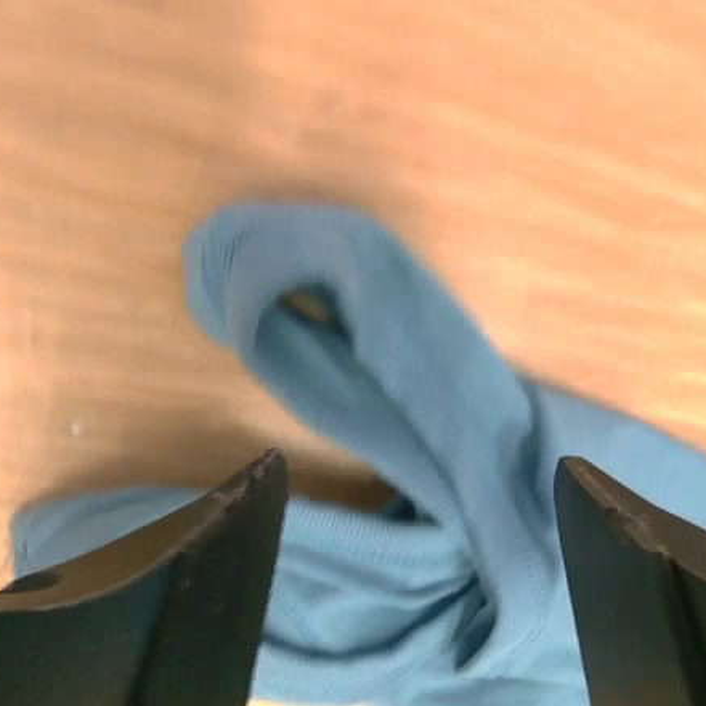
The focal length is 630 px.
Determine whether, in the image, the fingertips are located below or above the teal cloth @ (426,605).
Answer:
above
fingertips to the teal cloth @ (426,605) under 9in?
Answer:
yes
